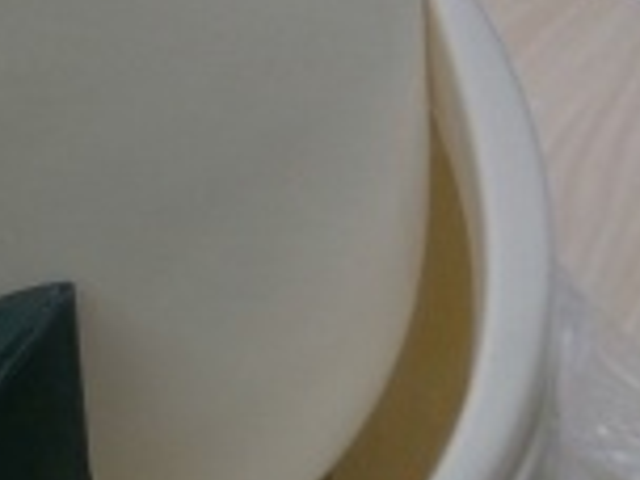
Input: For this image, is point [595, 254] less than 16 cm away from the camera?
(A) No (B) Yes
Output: A
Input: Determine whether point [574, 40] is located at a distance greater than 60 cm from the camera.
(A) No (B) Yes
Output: A
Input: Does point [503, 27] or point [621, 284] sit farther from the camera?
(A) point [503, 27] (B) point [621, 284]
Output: A
